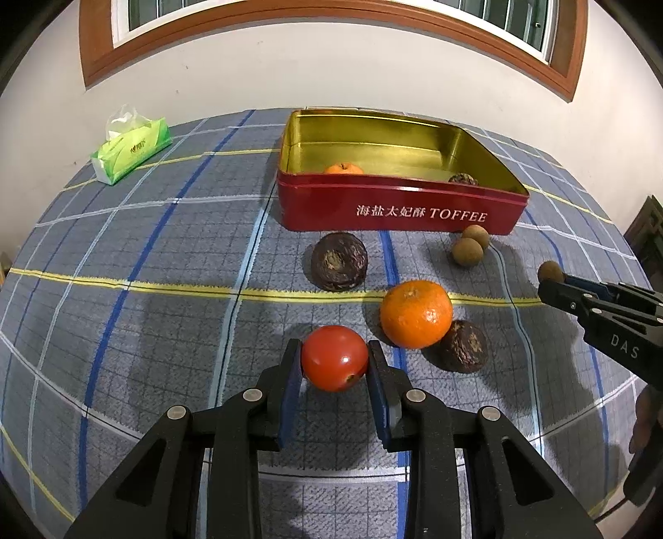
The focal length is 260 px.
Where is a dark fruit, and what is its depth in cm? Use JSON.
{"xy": [339, 259], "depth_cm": 15.8}
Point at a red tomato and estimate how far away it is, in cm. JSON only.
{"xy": [335, 354], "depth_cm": 10.3}
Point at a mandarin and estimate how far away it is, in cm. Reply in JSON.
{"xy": [417, 309], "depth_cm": 12.6}
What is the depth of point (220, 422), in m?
0.061
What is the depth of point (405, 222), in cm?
20.2
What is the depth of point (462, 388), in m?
0.131
